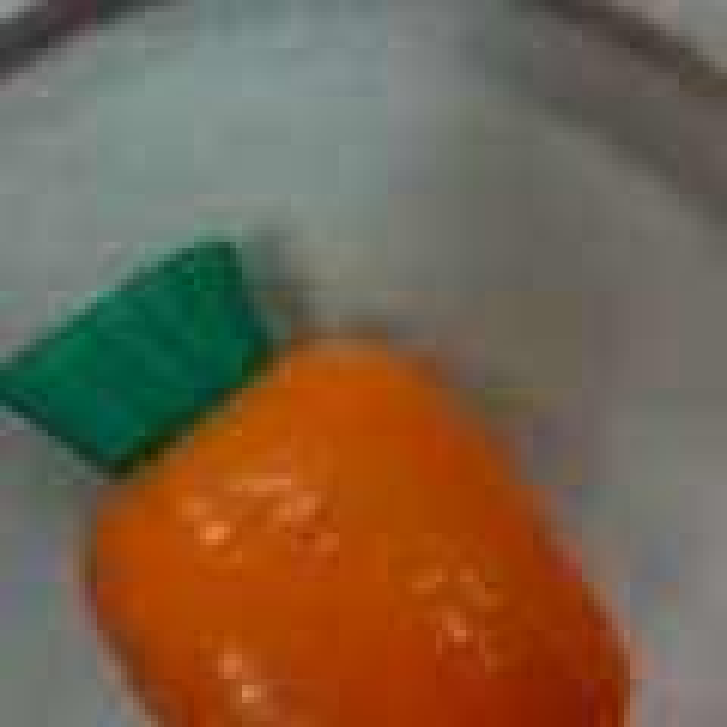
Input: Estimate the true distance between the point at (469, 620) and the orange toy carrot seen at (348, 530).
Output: 10 mm
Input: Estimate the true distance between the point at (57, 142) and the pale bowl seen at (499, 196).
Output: 39 mm
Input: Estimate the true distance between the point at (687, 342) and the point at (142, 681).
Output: 56 mm
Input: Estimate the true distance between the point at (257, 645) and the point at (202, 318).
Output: 24 mm
